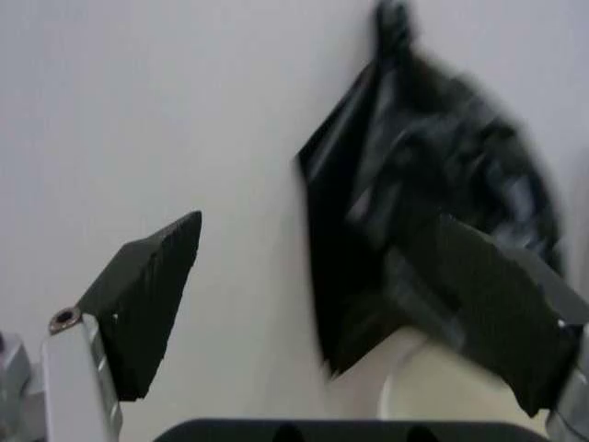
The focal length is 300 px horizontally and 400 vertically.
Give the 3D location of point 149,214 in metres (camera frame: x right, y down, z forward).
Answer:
(-0.188, -0.009, 0.386)

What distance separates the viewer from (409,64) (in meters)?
0.420

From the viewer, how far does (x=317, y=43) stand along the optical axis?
410 millimetres

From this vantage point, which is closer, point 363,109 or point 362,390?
point 363,109

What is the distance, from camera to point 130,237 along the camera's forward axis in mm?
387

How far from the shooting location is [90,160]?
1.164 feet

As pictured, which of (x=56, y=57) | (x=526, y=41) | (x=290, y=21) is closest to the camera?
(x=56, y=57)

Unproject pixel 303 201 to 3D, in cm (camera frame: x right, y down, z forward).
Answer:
(1.5, -2.5, 44.9)

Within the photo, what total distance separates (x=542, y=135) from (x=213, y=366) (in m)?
0.679

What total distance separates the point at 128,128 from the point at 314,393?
42.6 centimetres

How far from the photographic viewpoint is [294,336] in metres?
0.489

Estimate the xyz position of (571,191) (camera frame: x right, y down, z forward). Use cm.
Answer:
(58.7, -5.1, 62.6)

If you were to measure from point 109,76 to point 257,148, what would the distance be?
18.6 cm

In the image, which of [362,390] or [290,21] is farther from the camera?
[362,390]

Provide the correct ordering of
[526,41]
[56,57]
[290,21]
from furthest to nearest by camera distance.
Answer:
[526,41] > [290,21] > [56,57]

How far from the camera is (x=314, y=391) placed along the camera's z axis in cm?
52.4

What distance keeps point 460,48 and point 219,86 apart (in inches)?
15.23

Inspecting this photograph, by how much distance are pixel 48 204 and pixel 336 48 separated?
0.397 metres

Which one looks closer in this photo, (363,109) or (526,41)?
(363,109)

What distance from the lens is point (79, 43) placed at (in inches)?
13.01

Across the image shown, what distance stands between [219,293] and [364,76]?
0.312 meters

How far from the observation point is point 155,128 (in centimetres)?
37.0

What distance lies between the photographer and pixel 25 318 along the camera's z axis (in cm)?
36.5
